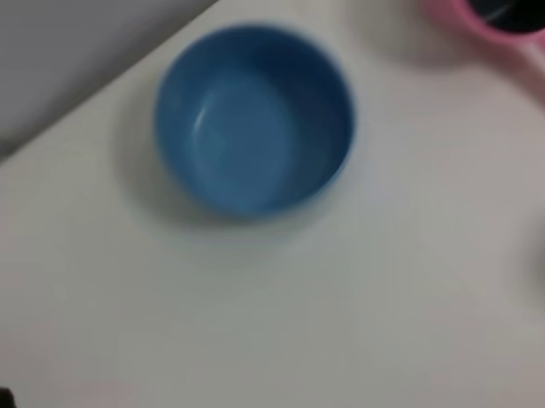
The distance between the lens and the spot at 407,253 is 427 millimeters.
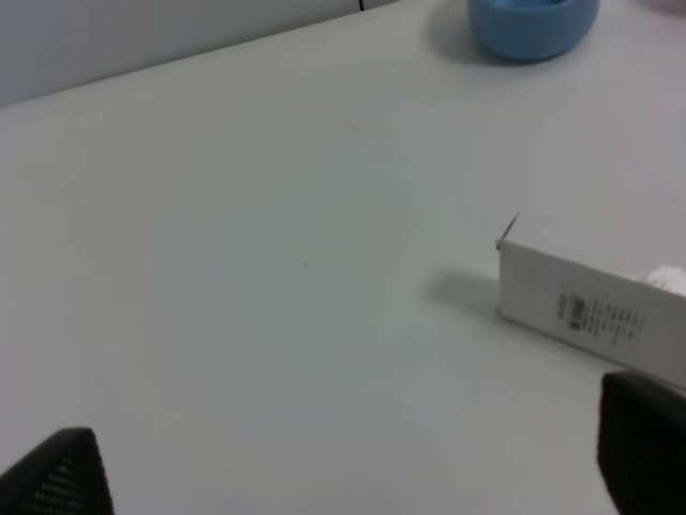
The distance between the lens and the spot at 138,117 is 629 millimeters.
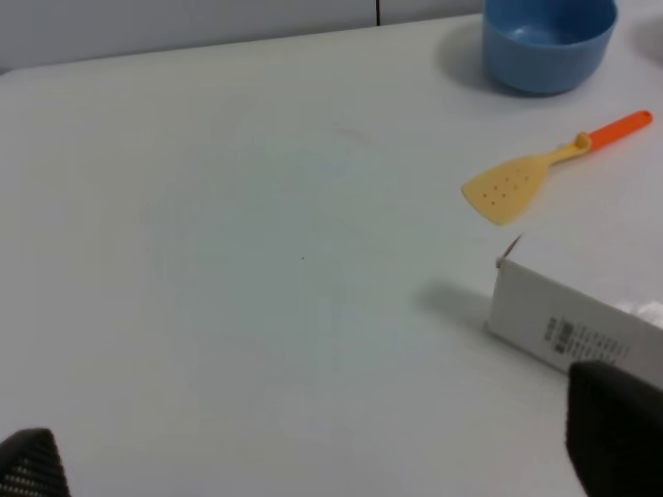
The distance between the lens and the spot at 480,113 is 579 millimeters.
